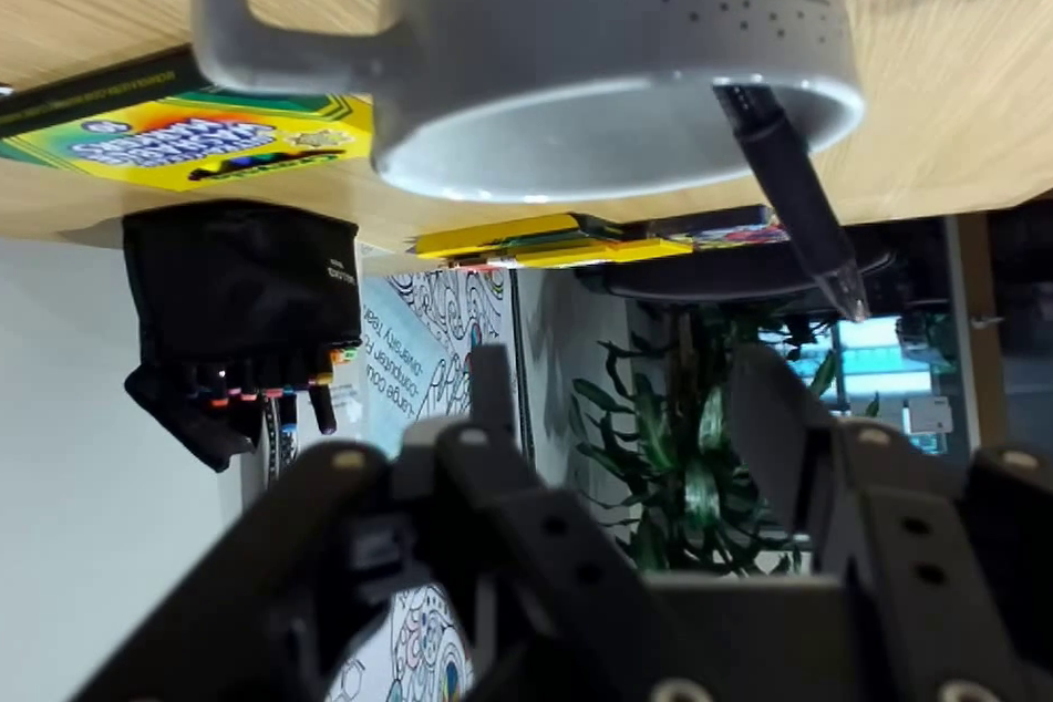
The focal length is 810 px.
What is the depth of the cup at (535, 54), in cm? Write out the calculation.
Real size ≈ 10.9 cm
Edges: (194, 54), (854, 54)
Apparent size = 854 − 194 = 660 px
Depth = focal length × real size ÷ apparent size = 810 × 10.9 ÷ 660 = 13.4 cm
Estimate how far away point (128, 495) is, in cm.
84.4
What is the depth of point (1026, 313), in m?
4.361
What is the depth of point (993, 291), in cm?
444.8
